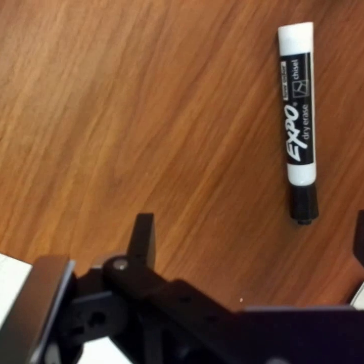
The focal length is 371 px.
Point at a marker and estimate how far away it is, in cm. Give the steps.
Pixel: (298, 108)
Edges: (295, 23), (300, 224)
Size in the image = √((300 − 295)² + (224 − 23)²) = 201 px
True size ≈ 12.0 cm
Distance = focal length × true size ÷ size in the image = 371 × 12.0 ÷ 201 = 22.1 cm
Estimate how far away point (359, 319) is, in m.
0.092
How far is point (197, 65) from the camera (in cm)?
21.3
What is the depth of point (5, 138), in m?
0.217
